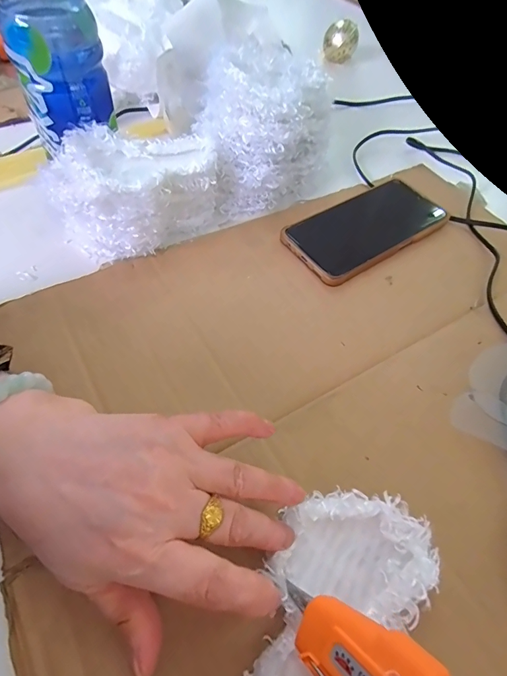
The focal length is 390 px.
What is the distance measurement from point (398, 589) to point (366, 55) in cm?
82.7

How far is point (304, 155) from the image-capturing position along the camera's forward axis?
408 mm

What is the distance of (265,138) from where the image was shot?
1.169ft

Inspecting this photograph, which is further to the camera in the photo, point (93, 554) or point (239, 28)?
point (239, 28)

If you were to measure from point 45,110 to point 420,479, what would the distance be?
0.405 meters

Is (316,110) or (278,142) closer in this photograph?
(278,142)

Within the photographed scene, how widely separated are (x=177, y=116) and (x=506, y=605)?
502mm

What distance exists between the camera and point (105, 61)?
0.446 meters

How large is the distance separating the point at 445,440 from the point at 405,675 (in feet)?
0.496

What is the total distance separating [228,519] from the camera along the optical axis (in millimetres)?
184

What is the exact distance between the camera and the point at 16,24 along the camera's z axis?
289 mm

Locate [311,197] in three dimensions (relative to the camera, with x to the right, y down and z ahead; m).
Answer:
(0.064, -0.157, 0.429)

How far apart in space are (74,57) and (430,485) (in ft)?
1.331

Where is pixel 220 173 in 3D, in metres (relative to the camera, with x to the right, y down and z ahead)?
(-0.031, -0.158, 0.371)

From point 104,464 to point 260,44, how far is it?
47.1 cm

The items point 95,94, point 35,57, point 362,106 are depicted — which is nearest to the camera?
point 35,57

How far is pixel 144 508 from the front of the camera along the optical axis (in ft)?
0.565

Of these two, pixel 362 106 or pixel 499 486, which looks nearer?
pixel 499 486

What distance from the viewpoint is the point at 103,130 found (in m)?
0.330

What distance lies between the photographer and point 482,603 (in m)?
0.214

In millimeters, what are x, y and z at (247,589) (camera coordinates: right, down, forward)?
(-3, 111, 169)

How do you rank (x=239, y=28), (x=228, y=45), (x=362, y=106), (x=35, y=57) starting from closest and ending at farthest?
(x=35, y=57)
(x=228, y=45)
(x=239, y=28)
(x=362, y=106)

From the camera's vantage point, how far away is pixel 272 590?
176mm
